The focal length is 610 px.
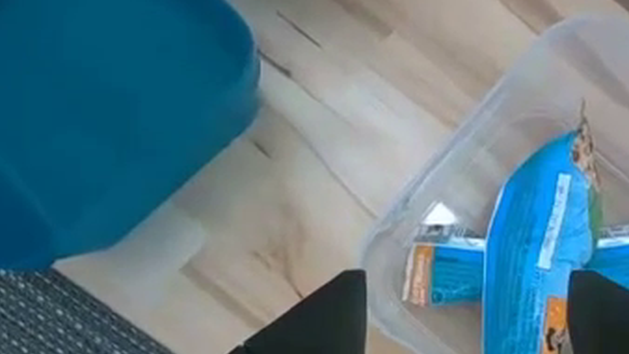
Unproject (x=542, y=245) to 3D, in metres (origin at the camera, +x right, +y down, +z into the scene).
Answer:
(0.090, 0.027, 0.229)

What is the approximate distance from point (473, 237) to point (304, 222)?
79 millimetres

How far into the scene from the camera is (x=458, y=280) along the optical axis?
0.816 ft

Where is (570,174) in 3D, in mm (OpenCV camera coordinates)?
(105, -1, 235)

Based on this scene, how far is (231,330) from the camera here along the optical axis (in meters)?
0.28

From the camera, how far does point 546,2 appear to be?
0.29 m

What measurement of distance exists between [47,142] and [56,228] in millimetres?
41

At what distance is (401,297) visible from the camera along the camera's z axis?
0.902 feet

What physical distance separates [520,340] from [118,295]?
0.582 ft

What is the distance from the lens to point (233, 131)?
10.97 inches

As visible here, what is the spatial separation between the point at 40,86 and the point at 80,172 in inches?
1.83

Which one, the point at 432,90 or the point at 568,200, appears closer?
the point at 568,200

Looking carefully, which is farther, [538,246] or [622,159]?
[622,159]

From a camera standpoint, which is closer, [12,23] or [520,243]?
[520,243]

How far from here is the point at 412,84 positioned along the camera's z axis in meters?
0.29

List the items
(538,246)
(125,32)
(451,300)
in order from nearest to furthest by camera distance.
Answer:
(538,246)
(451,300)
(125,32)

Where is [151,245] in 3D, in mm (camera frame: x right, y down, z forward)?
(-72, 31, 290)

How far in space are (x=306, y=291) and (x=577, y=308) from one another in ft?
0.64

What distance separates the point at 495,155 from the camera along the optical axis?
28.3 centimetres

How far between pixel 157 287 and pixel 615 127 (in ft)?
0.75

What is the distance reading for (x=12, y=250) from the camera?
0.24 metres

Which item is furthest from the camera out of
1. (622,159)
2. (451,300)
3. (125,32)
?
(125,32)

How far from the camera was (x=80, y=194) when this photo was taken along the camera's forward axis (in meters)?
0.29
